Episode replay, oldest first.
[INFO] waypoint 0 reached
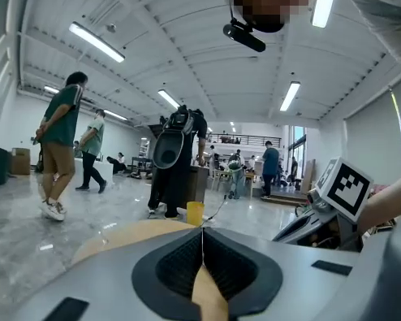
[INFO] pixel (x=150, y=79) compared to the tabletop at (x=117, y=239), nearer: The tabletop at (x=117, y=239)
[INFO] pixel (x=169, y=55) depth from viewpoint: 1.89 metres
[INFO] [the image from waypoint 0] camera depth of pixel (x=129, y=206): 1.70 metres
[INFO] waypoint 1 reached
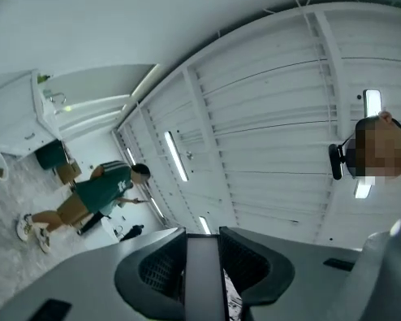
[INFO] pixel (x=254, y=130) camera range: 1.72 metres
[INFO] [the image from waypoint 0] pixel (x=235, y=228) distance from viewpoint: 1.51 metres
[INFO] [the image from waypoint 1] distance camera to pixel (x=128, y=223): 4.69 metres
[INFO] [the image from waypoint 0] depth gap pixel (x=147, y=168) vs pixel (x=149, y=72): 2.43 metres
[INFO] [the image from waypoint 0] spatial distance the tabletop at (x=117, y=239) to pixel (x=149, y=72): 3.44 metres
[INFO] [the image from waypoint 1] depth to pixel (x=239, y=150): 2.02 metres
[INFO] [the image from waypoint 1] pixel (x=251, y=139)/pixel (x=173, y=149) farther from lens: Pixel (x=173, y=149)
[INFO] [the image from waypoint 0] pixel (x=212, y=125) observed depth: 5.26 metres
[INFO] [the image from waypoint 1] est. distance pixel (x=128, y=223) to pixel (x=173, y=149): 4.58 metres
